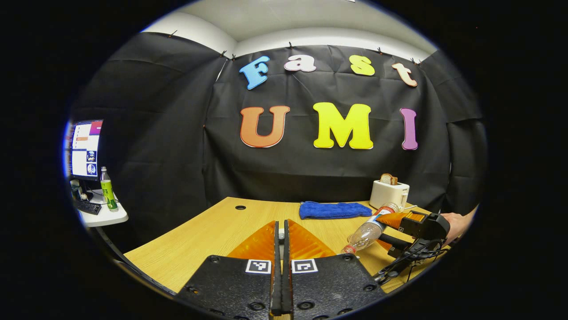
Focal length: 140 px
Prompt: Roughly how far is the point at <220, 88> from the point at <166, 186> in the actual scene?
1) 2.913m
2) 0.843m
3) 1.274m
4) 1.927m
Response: 2)

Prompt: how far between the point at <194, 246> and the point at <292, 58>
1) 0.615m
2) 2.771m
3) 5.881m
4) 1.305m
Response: 4)

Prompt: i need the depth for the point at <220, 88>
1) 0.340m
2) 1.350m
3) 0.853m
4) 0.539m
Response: 3)

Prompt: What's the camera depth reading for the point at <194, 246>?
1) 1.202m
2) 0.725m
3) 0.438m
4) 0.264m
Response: 4)

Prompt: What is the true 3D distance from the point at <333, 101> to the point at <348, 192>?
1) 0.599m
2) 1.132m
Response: 1)

